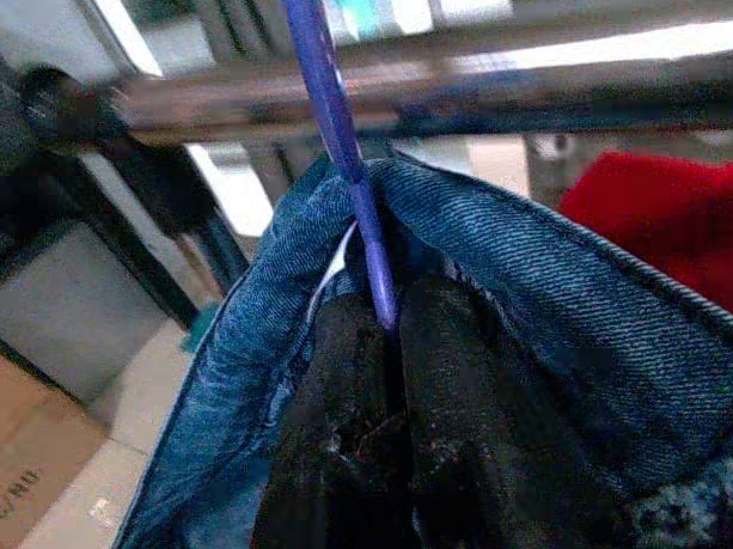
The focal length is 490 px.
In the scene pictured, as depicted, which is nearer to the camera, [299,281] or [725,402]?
[725,402]

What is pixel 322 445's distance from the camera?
0.061 meters

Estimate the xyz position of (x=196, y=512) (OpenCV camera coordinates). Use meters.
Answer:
(-0.046, 0.065, 0.133)

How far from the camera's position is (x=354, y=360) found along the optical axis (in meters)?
0.074

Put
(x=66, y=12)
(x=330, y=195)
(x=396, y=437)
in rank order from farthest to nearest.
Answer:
1. (x=66, y=12)
2. (x=330, y=195)
3. (x=396, y=437)

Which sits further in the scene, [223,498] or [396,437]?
[223,498]

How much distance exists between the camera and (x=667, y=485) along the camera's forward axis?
75 mm

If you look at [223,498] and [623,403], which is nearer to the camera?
[623,403]

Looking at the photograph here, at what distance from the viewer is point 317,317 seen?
10.1 centimetres

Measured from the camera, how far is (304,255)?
4.11 inches

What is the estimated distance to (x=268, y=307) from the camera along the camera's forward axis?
0.358ft

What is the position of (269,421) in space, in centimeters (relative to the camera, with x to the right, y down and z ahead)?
(-2.5, 3.8, 12.6)

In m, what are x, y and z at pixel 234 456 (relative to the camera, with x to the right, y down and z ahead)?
(-0.035, 0.048, 0.129)

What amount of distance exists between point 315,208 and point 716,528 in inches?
3.37

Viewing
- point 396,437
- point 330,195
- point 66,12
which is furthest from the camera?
point 66,12

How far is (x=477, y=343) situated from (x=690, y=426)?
34mm

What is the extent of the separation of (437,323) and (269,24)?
31.70 inches

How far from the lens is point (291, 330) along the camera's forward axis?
11.3 cm

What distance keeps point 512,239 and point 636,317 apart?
22 mm

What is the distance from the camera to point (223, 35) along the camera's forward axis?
793 millimetres

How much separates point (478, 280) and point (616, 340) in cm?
2.4

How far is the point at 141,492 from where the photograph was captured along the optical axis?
12.3cm

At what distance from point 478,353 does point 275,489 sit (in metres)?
0.033
